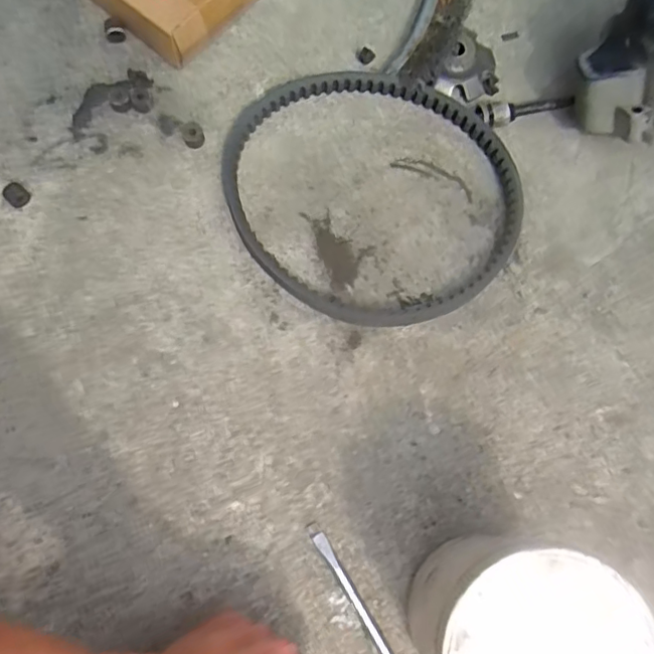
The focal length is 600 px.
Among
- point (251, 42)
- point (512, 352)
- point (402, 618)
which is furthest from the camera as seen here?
point (251, 42)

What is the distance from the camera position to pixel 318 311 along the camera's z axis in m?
0.495

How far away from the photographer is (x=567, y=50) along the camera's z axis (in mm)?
563

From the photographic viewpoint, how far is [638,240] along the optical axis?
0.522 meters

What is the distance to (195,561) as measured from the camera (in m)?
0.448

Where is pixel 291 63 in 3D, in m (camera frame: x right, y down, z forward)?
(-0.033, -0.241, 0.551)

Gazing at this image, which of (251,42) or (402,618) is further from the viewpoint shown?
(251,42)

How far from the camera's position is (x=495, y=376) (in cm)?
49.2

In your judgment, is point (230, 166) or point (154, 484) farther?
point (230, 166)

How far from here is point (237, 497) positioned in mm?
461

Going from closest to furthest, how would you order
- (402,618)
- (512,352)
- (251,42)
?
1. (402,618)
2. (512,352)
3. (251,42)

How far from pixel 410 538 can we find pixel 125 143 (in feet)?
1.333

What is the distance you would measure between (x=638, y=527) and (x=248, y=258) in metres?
0.376

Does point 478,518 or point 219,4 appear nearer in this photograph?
point 478,518

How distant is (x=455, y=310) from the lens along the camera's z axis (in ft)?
1.655

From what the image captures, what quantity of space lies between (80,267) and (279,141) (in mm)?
201

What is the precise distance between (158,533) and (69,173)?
0.304m

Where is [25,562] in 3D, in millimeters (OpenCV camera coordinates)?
(-220, 172, 440)

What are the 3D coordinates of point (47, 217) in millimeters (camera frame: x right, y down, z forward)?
(-233, -91, 502)

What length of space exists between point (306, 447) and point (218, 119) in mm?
298

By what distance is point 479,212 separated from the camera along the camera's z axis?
0.533 metres

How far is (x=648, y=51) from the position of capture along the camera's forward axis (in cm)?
45.2

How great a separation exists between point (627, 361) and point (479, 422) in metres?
0.135
